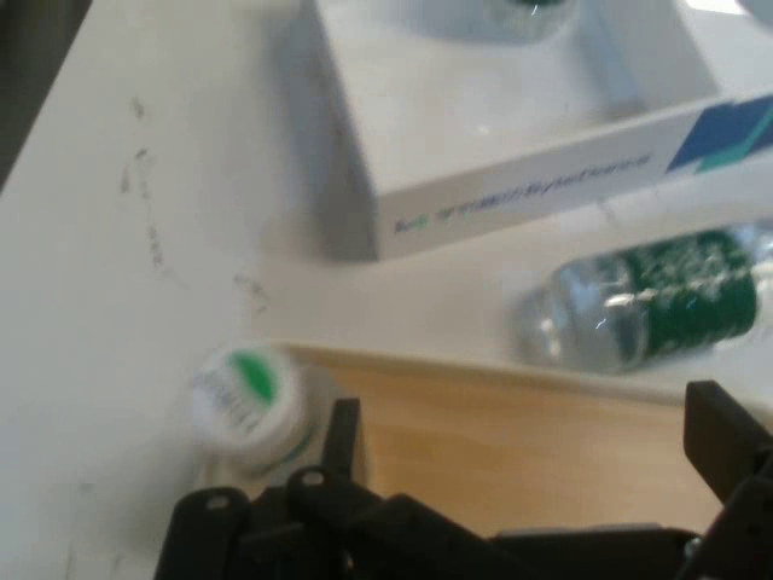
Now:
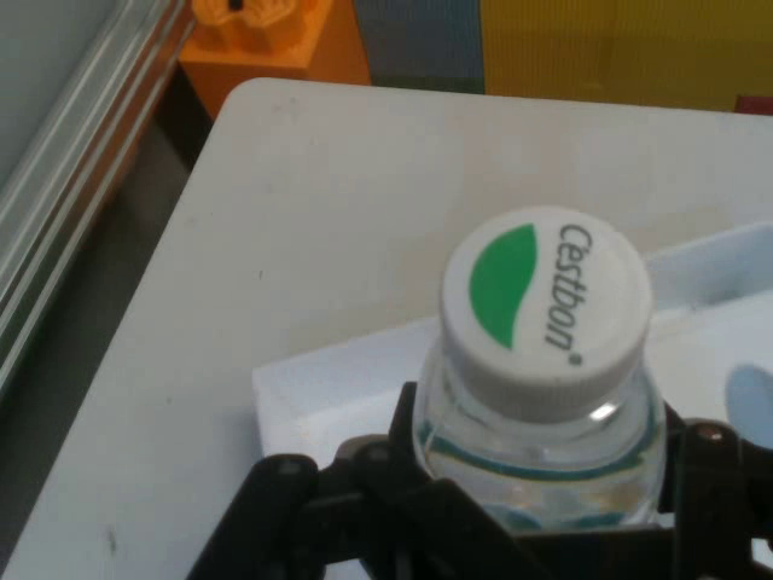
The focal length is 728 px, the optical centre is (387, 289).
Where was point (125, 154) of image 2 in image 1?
out of view
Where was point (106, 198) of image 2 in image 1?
out of view
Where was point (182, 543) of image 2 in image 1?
[206, 106]
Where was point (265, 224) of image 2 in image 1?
out of view
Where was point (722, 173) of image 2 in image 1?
out of view
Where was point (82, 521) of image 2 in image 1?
[103, 90]
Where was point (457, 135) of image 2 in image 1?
out of view
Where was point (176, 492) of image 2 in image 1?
[195, 68]
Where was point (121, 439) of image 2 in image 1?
[134, 25]
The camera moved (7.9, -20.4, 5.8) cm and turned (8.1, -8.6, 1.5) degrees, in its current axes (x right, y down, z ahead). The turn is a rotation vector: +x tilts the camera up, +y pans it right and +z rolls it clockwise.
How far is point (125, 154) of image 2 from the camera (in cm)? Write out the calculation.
In image 1: out of view, so can't triangulate
Depth by eye ≈ 69.6 cm
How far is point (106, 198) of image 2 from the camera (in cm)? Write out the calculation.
In image 1: out of view, so can't triangulate
Depth by eye ≈ 67.4 cm
